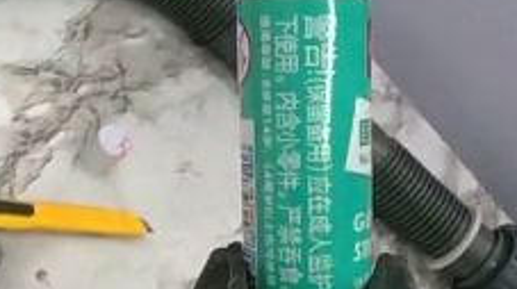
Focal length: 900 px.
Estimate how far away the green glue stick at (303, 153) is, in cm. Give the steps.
Physical size ~ 1.8 cm
Endpoints: (241, 154), (369, 152)
Size in the image = sqrt((369 - 241)**2 + (154 - 152)**2) = 128 px
Depth = focal length * physical size / size in the image = 900 * 1.8 / 128 = 12.7 cm
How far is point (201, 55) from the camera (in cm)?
58.7
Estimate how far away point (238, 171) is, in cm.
55.9
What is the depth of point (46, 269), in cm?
43.1
